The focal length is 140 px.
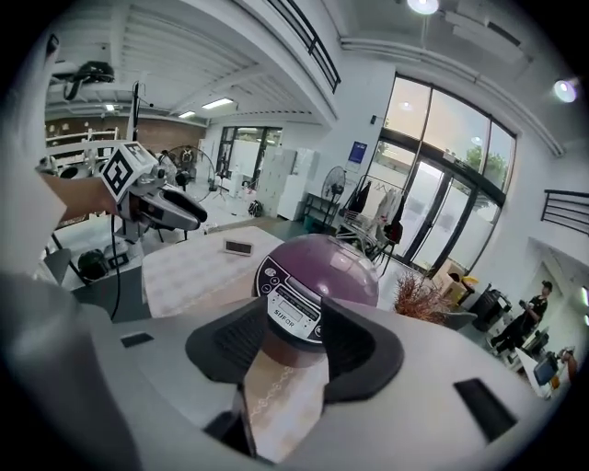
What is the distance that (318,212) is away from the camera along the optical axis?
331.7 centimetres

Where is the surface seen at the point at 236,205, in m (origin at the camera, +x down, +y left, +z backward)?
(-0.778, 1.733, -3.955)

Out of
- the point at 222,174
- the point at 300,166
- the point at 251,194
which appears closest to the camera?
the point at 300,166

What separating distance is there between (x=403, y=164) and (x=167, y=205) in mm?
3711

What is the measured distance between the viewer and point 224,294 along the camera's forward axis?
393 millimetres

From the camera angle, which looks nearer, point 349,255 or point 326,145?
point 349,255

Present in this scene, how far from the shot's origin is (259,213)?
3.651 meters

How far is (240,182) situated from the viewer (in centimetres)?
454.2

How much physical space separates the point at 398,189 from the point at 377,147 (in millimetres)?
1047

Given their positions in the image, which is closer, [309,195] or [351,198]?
[351,198]

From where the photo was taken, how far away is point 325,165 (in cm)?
303.0

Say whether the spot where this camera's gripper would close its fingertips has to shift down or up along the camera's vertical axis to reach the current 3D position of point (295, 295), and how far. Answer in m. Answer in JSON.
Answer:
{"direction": "down", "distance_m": 0.051}

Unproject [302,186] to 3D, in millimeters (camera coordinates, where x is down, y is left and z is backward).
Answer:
(-1009, -166, -3010)

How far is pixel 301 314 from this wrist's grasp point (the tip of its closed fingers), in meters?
0.111

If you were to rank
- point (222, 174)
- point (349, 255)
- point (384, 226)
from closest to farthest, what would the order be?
1. point (349, 255)
2. point (384, 226)
3. point (222, 174)

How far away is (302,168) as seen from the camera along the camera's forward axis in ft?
9.836

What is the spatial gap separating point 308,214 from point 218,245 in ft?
9.792

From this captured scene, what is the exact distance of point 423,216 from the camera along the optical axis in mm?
2442

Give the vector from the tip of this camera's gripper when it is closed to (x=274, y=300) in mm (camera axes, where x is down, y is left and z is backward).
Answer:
(57, 25, -100)

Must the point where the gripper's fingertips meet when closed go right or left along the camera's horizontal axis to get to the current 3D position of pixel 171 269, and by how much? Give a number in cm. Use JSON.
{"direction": "left", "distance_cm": 43.4}

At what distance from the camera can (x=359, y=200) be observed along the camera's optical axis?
2714mm

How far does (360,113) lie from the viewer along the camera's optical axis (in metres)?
2.359

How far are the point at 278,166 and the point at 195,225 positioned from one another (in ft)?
11.167

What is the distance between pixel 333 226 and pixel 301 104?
296.5cm

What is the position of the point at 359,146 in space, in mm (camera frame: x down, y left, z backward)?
(-1838, -1395, -2583)

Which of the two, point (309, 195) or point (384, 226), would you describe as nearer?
point (384, 226)

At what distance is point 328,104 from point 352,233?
267.3 cm
